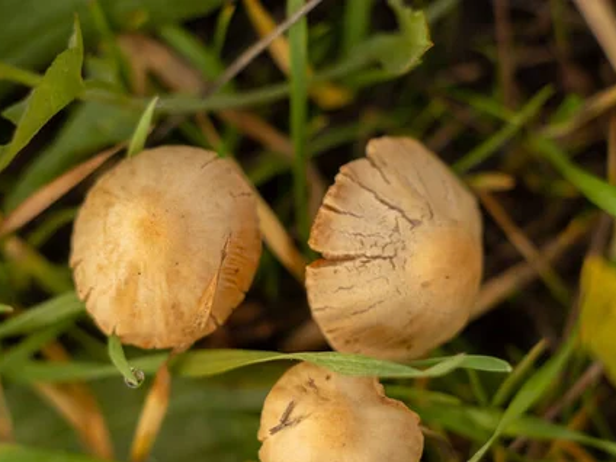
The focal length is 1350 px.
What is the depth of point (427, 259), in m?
0.210
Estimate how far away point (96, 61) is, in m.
0.255
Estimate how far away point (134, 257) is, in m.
0.208
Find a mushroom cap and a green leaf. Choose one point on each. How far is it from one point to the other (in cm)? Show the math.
Mushroom cap: at (395, 253), depth ~ 21.2 cm
Green leaf: at (330, 361), depth ~ 20.8 cm
Gap across the image ~ 2.0 cm
Depth gap = 21.2 - 20.8 = 0.4 cm
Distance = sqrt(gap across the image**2 + depth gap**2) = sqrt(2.0**2 + 0.4**2) = 2.0 cm
